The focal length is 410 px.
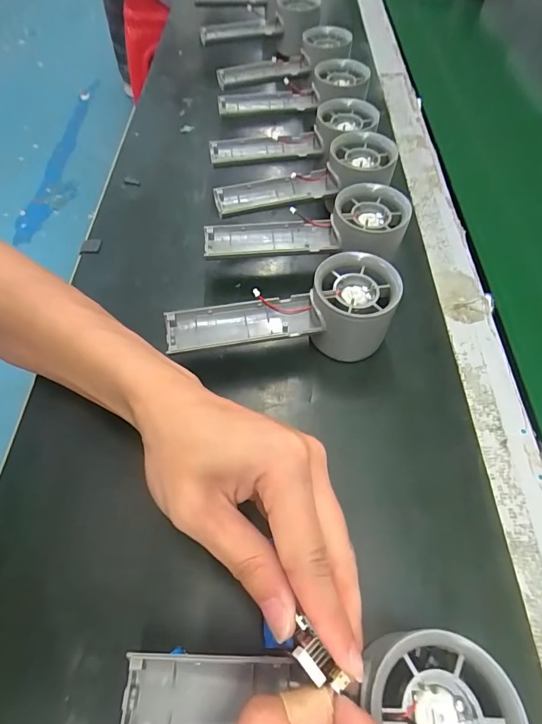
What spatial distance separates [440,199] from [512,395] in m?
0.22

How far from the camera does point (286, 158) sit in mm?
385

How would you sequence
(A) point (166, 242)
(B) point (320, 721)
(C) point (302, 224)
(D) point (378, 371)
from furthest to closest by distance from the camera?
1. (A) point (166, 242)
2. (C) point (302, 224)
3. (D) point (378, 371)
4. (B) point (320, 721)

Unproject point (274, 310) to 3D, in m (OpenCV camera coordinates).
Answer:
(0.003, -0.036, 0.292)

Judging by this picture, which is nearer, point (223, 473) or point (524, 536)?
point (223, 473)

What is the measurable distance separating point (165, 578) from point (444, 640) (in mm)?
213

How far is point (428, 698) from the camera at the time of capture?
0.17 metres

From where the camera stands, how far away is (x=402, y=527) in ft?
0.80

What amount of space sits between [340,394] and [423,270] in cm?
14.4

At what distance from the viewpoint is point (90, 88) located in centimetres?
176.8

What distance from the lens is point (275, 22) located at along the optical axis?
20.28 inches

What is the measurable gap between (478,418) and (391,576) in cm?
12.3

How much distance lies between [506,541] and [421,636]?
103 millimetres

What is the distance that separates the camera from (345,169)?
35.6 centimetres

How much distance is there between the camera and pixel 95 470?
30.7 centimetres

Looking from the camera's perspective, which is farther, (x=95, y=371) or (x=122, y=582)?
(x=122, y=582)

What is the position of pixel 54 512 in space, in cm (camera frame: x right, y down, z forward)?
(-15.7, 10.9, 29.9)

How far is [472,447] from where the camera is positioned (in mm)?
271

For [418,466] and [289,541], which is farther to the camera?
[418,466]

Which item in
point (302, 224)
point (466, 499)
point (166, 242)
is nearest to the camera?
point (466, 499)

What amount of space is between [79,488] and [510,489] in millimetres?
295

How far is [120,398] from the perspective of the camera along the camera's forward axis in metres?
0.22

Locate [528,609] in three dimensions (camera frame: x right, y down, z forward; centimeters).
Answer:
(13.9, 13.3, 22.2)
